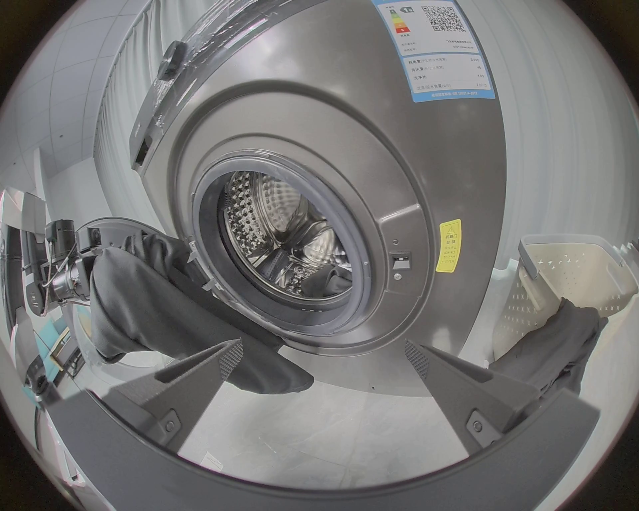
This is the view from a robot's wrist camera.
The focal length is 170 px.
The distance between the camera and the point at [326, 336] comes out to 32 centimeters.
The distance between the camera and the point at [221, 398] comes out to 48 centimeters.
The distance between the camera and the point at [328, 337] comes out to 32 centimeters.
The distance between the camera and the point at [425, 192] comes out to 12 centimeters.
